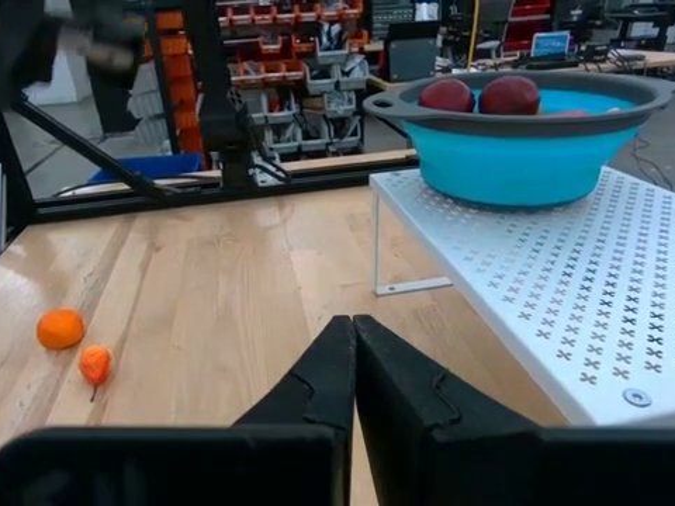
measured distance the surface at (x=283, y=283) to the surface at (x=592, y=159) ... 0.339 metres
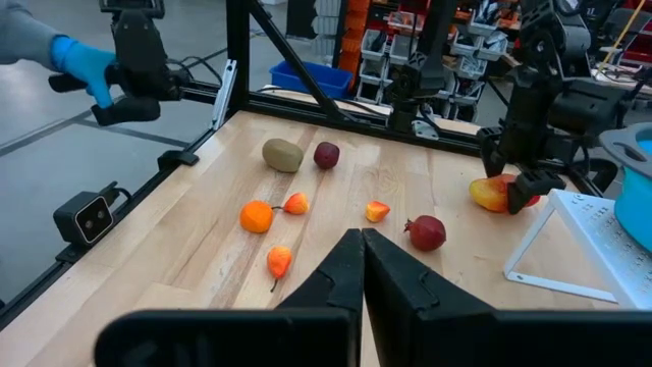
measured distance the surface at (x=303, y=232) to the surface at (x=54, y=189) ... 1.815 metres
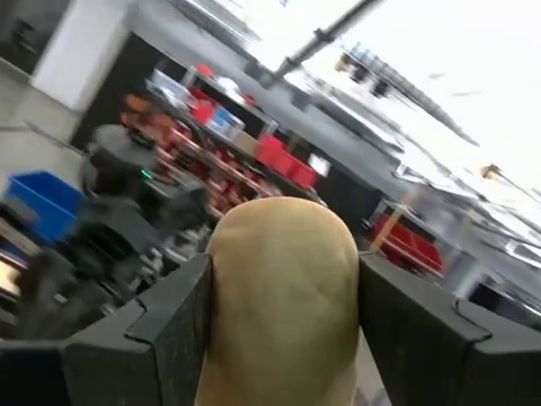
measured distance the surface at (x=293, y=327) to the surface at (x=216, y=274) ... 0.025 metres
